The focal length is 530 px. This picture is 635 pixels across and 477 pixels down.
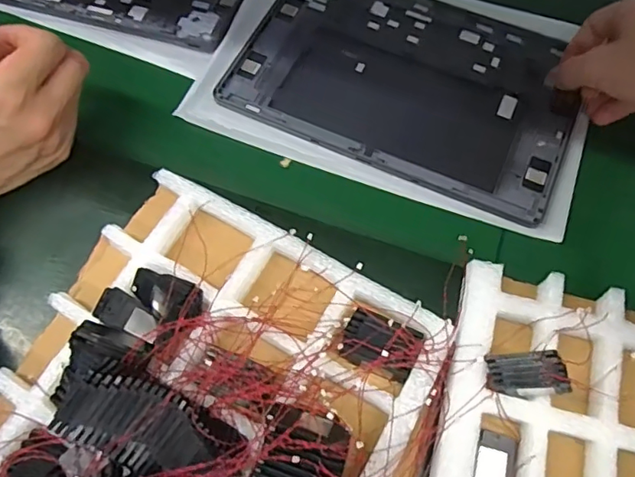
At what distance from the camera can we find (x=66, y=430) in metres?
0.26

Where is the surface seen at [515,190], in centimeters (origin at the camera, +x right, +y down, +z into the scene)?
(13.8, -3.4, 37.0)

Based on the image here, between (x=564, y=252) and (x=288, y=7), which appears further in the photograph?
(x=288, y=7)

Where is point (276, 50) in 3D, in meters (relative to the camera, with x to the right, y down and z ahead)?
(-0.033, -0.152, 0.425)

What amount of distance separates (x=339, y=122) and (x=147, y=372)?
8.80 inches

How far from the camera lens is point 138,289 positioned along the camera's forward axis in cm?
31.0

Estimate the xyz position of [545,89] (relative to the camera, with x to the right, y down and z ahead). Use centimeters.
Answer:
(17.6, -11.5, 40.4)

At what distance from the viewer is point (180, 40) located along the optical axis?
42.9 cm

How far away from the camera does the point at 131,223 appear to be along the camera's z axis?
13.78 inches

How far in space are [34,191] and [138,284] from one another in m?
0.13

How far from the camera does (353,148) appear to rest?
0.39m

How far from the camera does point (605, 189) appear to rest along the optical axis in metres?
0.37

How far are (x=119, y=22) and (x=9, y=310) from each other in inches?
9.64

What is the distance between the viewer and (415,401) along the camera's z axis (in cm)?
28.2

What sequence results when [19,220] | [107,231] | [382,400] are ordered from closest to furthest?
[382,400] < [107,231] < [19,220]

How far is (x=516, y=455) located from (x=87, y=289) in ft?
0.88

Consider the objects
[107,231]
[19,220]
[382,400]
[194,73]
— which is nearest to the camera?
[382,400]

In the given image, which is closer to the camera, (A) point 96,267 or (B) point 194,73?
(A) point 96,267

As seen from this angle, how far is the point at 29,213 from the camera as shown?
14.54 inches

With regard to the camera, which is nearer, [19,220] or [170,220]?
[170,220]

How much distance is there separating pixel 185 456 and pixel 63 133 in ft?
0.73

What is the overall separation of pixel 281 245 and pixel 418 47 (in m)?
0.22

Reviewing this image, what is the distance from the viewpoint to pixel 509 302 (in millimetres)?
305
